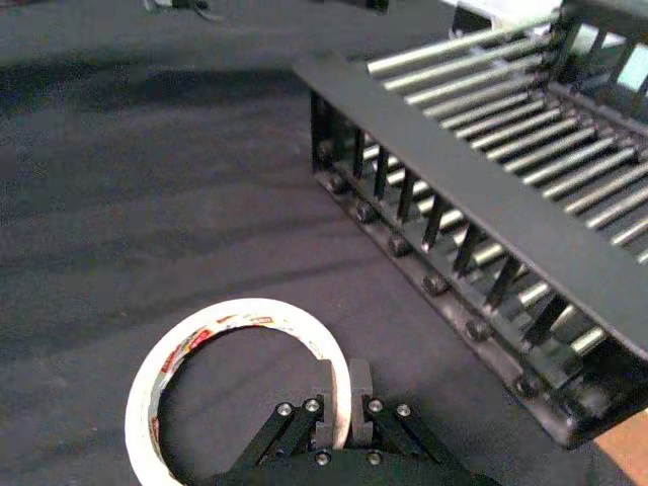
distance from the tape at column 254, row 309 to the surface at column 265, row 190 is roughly 108 millimeters
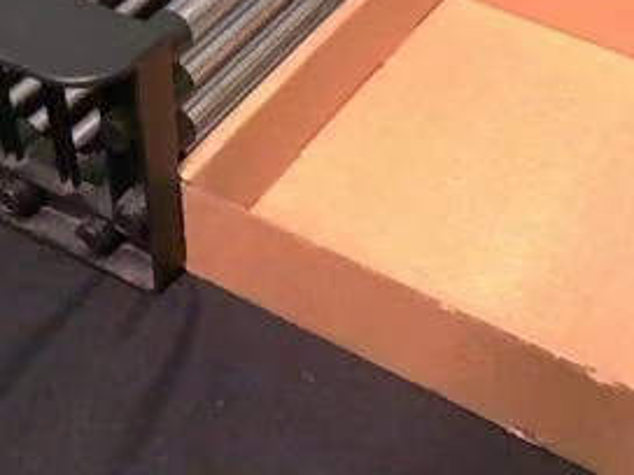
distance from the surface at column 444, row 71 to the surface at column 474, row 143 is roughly 44 millimeters
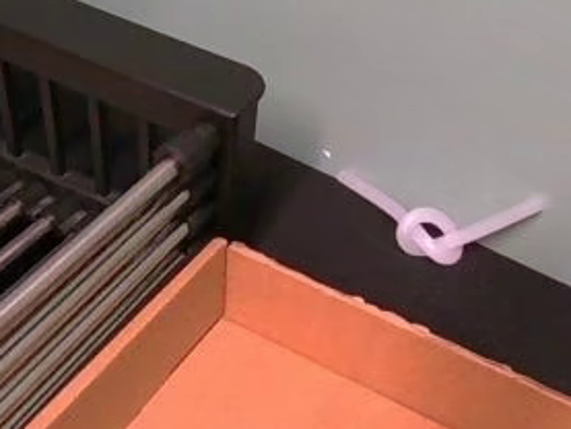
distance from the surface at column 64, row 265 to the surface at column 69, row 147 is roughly 126 millimeters
